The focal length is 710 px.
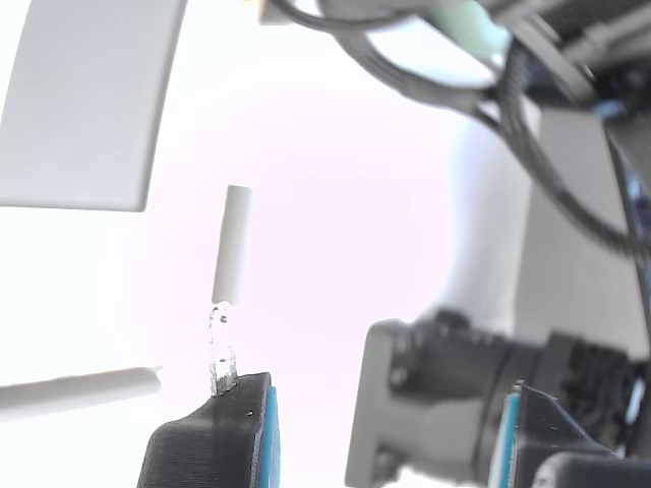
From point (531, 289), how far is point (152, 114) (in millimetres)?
789

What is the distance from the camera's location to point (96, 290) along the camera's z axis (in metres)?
0.252

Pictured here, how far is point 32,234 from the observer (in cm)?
22.2

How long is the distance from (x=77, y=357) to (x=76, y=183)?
66 mm

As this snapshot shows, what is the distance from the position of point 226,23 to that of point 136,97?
0.059m

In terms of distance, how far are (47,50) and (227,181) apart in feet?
0.384

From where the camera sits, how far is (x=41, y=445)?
25.7 cm

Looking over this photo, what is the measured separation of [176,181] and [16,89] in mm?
91

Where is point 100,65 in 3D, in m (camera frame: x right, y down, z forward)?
(-0.086, -0.071, 0.233)

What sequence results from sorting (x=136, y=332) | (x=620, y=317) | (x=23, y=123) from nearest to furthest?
(x=23, y=123) → (x=136, y=332) → (x=620, y=317)

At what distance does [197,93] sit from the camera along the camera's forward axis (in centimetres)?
28.0

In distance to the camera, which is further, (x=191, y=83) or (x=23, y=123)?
(x=191, y=83)

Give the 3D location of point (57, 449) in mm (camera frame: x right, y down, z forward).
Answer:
(-119, 81, 265)

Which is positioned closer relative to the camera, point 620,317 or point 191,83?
point 191,83

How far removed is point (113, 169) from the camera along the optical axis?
0.250 meters

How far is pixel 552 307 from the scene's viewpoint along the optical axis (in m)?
0.967

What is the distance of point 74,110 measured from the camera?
0.748 ft

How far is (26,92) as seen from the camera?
20.8cm

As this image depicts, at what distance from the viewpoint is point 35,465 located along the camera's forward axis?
0.831 ft

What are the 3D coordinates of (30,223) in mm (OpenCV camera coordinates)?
(-106, -13, 220)

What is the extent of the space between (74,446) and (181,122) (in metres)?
0.146

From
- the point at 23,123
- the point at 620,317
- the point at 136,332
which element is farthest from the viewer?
the point at 620,317

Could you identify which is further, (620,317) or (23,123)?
(620,317)
